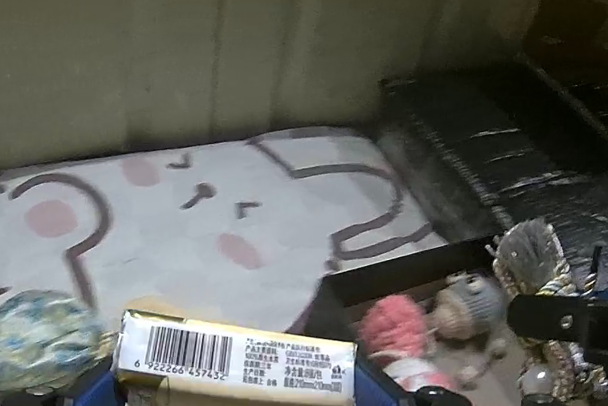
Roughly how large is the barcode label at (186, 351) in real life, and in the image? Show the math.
Real span ≈ 2.4 cm
Edge pixels: (148, 345), (230, 358)
Apparent span = √((230 - 148)² + (358 - 345)²) = 83 px
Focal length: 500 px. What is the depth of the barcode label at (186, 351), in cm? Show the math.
Depth = focal length · real span / apparent span = 500 · 2.4 / 83 = 14.5 cm
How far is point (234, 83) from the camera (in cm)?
49.1
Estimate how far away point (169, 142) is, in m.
0.518
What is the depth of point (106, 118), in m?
0.468
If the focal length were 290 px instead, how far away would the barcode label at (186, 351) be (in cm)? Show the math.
Depth = focal length · real span / apparent span = 290 · 2.4 / 83 = 8.4 cm
